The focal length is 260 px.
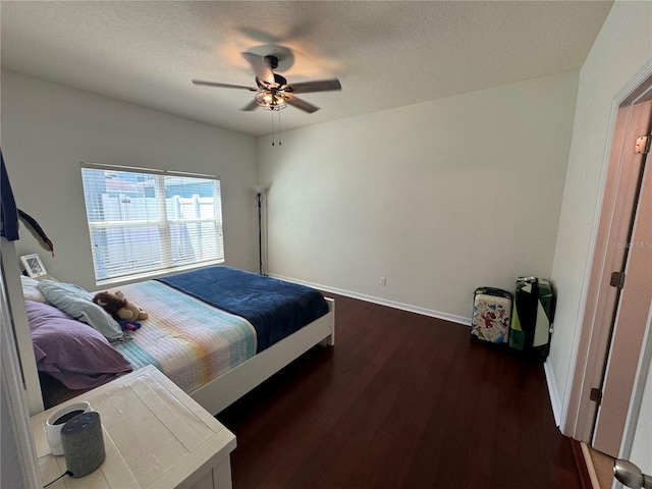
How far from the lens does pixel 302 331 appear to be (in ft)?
7.47

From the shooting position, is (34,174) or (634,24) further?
(34,174)

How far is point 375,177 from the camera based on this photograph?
359 centimetres

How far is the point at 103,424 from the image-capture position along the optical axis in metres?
1.00

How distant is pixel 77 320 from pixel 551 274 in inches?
150

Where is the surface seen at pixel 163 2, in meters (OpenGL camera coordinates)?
(-1.00, 1.48, -1.62)

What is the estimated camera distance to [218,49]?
6.88 ft

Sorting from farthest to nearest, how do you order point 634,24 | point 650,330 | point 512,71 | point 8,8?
point 512,71
point 8,8
point 634,24
point 650,330

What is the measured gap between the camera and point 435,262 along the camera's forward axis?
3.26 m

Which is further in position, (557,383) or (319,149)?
(319,149)

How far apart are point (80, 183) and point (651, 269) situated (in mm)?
4731

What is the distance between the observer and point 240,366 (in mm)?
1784

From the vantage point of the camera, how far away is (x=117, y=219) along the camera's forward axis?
3340mm

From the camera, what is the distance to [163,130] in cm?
357

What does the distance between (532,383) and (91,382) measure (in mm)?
2937

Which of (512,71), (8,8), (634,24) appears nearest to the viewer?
(634,24)

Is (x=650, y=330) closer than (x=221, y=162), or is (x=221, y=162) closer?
(x=650, y=330)

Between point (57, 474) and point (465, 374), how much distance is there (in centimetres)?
249

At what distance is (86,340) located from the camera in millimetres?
1277

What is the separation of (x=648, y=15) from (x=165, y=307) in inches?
129

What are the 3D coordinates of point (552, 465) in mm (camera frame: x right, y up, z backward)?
(1262, -1228, -1470)

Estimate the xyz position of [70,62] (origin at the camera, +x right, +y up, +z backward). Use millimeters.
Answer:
(-2212, 1576, -2287)

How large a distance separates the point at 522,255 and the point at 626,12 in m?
1.96
